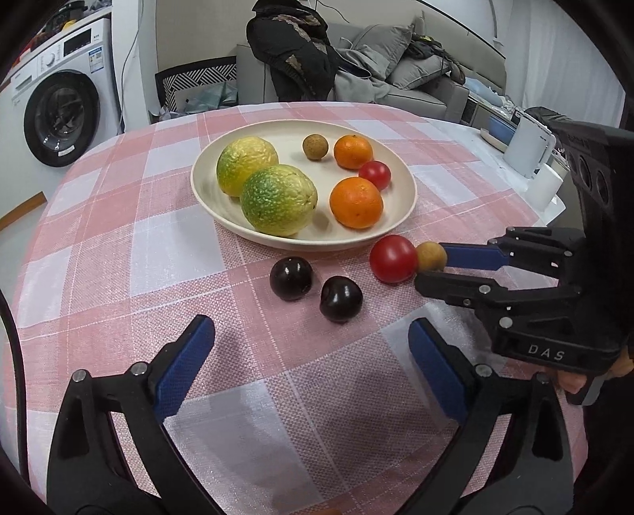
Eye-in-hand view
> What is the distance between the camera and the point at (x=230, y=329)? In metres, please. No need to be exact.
Estimated at 0.13 metres.
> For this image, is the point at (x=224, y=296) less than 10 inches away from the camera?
yes
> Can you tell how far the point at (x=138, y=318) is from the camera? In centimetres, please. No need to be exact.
Estimated at 12 centimetres.
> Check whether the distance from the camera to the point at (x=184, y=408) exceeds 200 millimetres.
no
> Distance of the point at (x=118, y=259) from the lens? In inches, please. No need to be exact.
Roughly 6 inches from the viewpoint.
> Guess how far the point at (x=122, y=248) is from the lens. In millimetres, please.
I'd say 151 millimetres.
